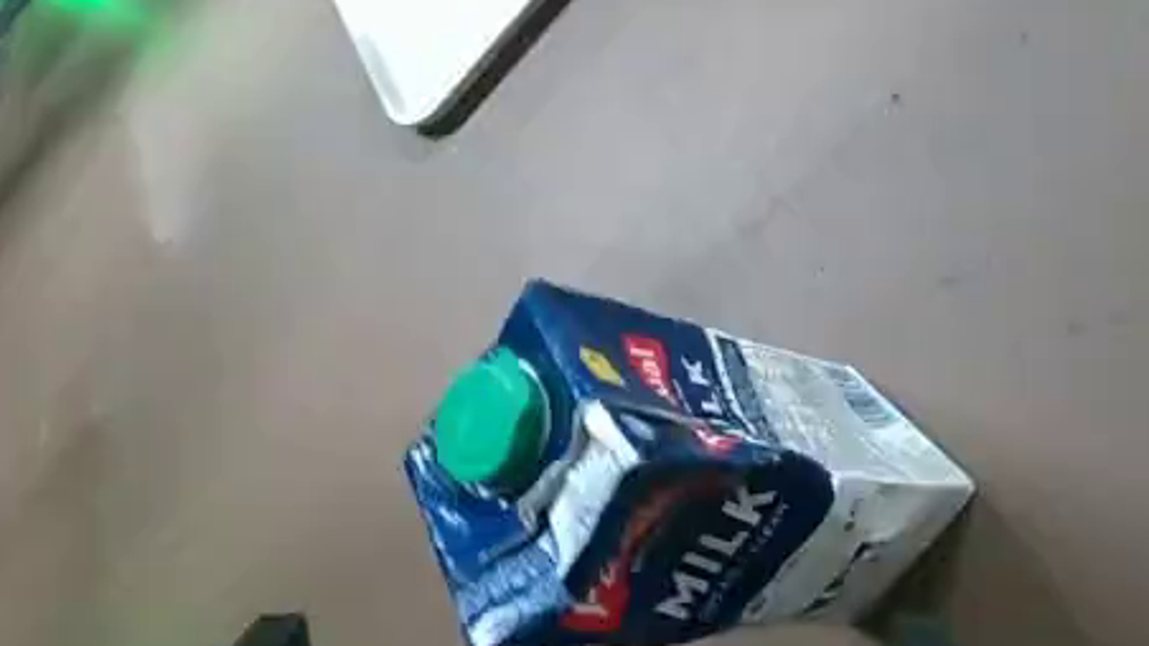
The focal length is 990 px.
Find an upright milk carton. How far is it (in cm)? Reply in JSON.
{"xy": [672, 494], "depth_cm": 23.0}
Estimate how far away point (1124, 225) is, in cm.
35.3
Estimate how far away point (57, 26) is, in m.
1.005
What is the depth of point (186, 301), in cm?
71.9
